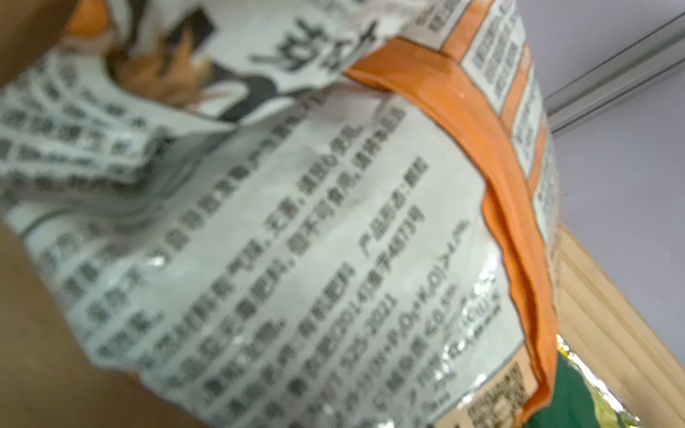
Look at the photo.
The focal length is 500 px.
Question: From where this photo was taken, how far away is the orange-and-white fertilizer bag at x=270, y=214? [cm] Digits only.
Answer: 6

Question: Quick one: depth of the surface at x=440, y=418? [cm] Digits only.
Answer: 8

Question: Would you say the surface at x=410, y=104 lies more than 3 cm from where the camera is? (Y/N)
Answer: Y

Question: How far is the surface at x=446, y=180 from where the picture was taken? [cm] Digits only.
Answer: 7

